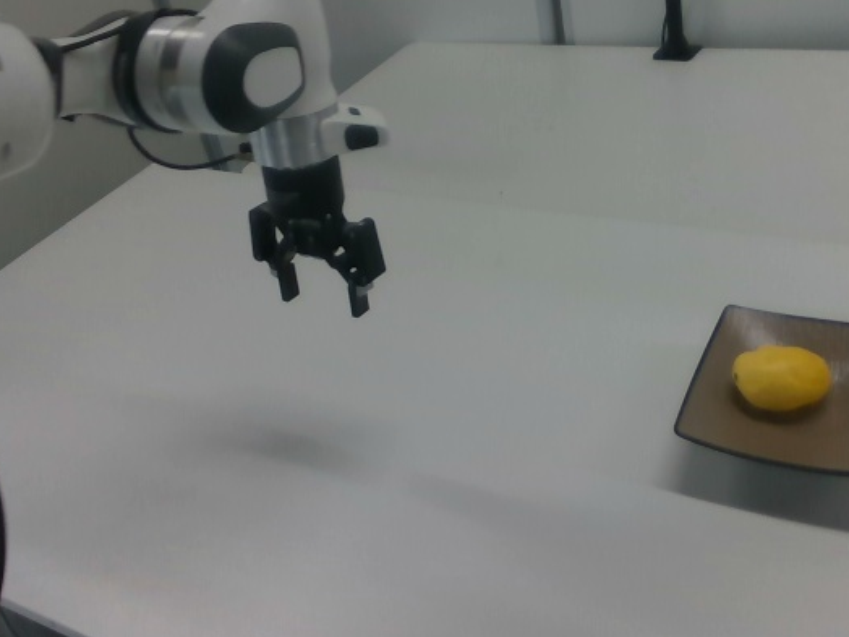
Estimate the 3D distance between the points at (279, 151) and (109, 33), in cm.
17.4
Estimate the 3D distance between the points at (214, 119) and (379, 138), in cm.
17.8
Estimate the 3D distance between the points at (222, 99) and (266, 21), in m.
0.085
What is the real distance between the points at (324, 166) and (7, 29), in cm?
34.7
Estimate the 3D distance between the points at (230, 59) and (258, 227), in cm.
25.6
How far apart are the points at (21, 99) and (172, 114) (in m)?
0.207
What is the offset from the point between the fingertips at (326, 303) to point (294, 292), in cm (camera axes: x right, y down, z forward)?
-3.7, -1.1, 2.1
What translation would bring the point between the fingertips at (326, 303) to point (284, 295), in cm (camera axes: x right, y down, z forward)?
-4.6, -0.8, 1.1
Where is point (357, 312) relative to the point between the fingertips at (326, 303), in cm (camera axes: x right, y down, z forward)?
3.6, 0.6, -3.4
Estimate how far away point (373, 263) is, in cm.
96.6
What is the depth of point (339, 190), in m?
0.950
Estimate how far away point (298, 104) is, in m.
0.882
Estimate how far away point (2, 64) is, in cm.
59.9
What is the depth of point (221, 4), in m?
0.815
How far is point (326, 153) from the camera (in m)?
0.914
